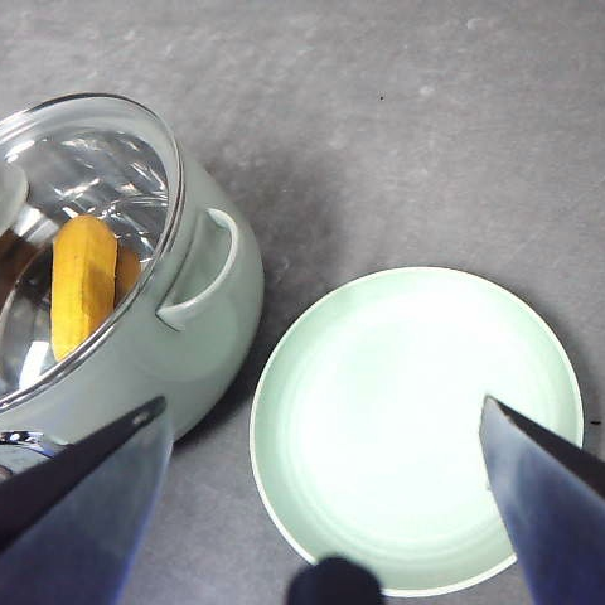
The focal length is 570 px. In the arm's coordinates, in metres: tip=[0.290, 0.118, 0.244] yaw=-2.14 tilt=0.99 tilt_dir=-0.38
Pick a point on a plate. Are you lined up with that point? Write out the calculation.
Plate: at (368, 463)
Where the gripper would land if lowered vertically: (433, 568)
Error right in the image ≈ -0.035 m
Error up in the image ≈ 0.062 m
Image right, in the arm's axes = (cos(yaw), sin(yaw)) = (cos(-2.14), sin(-2.14)) = (-0.539, -0.842)
Image up, in the arm's axes = (-sin(yaw), cos(yaw)) = (0.842, -0.539)
Move = error right × image right + error up × image up = -0.035 × (-0.539, -0.842) + 0.062 × (0.842, -0.539) = (0.071, -0.004) m
Target = tip + move = (0.290, 0.118) + (0.071, -0.004) = (0.361, 0.114) m
Length of the move = √(0.071² + (-0.004)²) = 0.071 m
Lined up (within 0.02 m)? 0.071 ≥ 0.02, so no
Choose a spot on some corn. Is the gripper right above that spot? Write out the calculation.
Corn: at (85, 246)
Where the gripper would land if lowered vertically: (433, 568)
Error right in the image ≈ -0.221 m
Error up in the image ≈ 0.209 m
Image right, in the arm's axes = (cos(yaw), sin(yaw)) = (cos(-2.14), sin(-2.14)) = (-0.539, -0.842)
Image up, in the arm's axes = (-sin(yaw), cos(yaw)) = (0.842, -0.539)
Move = error right × image right + error up × image up = -0.221 × (-0.539, -0.842) + 0.209 × (0.842, -0.539) = (0.295, 0.073) m
Target = tip + move = (0.290, 0.118) + (0.295, 0.073) = (0.585, 0.191) m
Length of the move = √(0.295² + 0.073²) = 0.304 m
Lined up (within 0.02 m)? 0.304 ≥ 0.02, so no
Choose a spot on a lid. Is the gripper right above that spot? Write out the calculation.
Lid: at (96, 156)
Where the gripper would land if lowered vertically: (433, 568)
Error right in the image ≈ -0.218 m
Error up in the image ≈ 0.281 m
Image right, in the arm's axes = (cos(yaw), sin(yaw)) = (cos(-2.14), sin(-2.14)) = (-0.539, -0.842)
Image up, in the arm's axes = (-sin(yaw), cos(yaw)) = (0.842, -0.539)
Move = error right × image right + error up × image up = -0.218 × (-0.539, -0.842) + 0.281 × (0.842, -0.539) = (0.354, 0.032) m
Target = tip + move = (0.290, 0.118) + (0.354, 0.032) = (0.644, 0.150) m
Length of the move = √(0.354² + 0.032²) = 0.355 m
Lined up (within 0.02 m)? 0.355 ≥ 0.02, so no
